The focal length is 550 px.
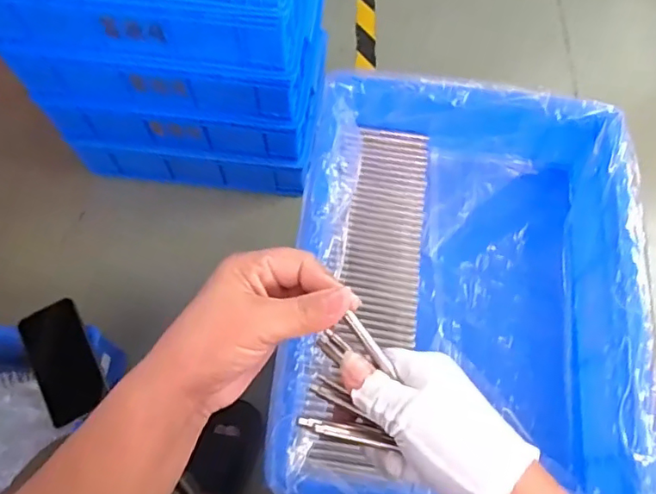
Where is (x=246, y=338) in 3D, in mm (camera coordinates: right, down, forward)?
(-45, 51, 315)

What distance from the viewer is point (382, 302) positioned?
21.75 inches

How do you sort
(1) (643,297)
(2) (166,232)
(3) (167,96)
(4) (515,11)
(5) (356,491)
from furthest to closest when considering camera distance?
(4) (515,11)
(2) (166,232)
(3) (167,96)
(1) (643,297)
(5) (356,491)

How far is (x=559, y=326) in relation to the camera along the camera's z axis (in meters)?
0.554

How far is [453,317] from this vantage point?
0.575 m

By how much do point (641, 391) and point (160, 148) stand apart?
2.474 ft

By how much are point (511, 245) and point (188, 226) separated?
57.9cm

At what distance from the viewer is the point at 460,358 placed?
557mm

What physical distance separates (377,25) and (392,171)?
0.669 m

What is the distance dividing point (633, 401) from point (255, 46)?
0.550m

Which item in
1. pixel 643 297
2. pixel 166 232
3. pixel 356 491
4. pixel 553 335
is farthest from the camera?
pixel 166 232

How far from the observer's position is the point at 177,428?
0.326m

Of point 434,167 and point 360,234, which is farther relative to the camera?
point 434,167

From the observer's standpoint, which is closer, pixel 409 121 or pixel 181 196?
pixel 409 121

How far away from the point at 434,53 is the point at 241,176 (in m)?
0.508

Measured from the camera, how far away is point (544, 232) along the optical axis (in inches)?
24.13

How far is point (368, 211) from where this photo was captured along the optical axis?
584mm

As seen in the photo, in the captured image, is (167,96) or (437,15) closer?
(167,96)

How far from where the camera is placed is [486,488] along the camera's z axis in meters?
0.280

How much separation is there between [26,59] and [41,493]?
2.185ft

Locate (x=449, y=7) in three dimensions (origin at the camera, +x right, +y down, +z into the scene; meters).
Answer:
(0.257, -0.505, 1.149)

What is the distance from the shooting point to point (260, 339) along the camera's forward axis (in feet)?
1.037

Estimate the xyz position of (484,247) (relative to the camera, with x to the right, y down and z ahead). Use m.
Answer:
(0.172, 0.001, 0.601)
